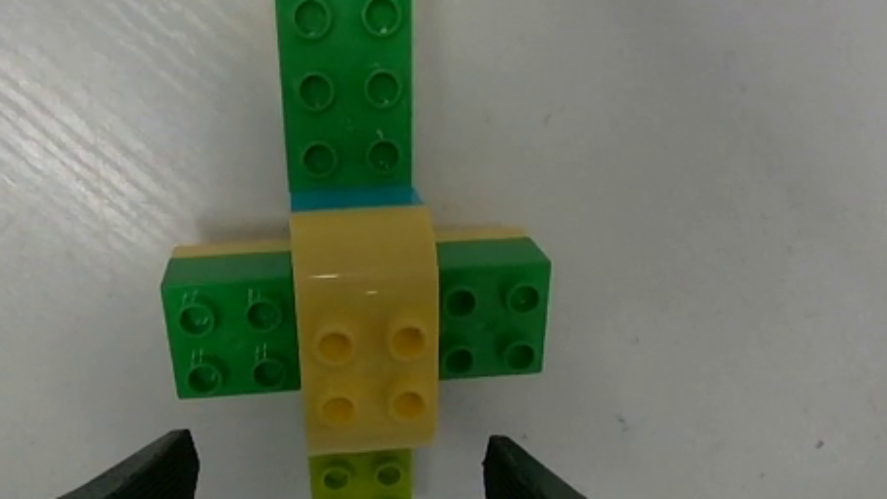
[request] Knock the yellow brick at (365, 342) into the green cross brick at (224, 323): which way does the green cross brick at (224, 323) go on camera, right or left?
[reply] left
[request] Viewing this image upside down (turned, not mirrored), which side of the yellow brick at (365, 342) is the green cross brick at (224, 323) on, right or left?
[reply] right
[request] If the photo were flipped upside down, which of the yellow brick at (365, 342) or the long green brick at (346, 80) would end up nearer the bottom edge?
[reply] the long green brick
